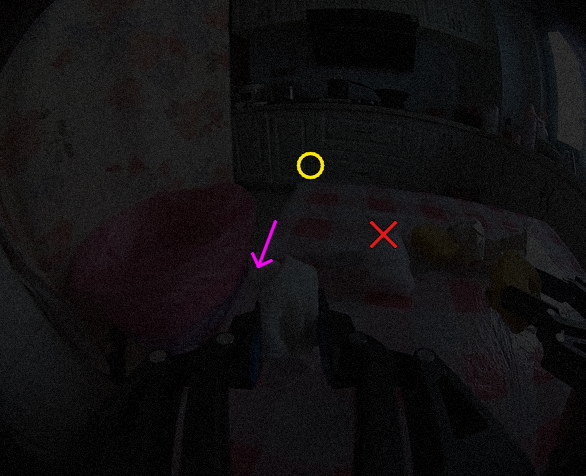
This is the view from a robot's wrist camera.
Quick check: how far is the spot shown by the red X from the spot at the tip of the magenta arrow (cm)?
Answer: About 19.7 centimeters.
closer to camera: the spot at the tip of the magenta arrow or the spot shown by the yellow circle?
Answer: The spot at the tip of the magenta arrow.
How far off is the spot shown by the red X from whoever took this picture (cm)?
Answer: Somewhere near 26.4 centimeters.
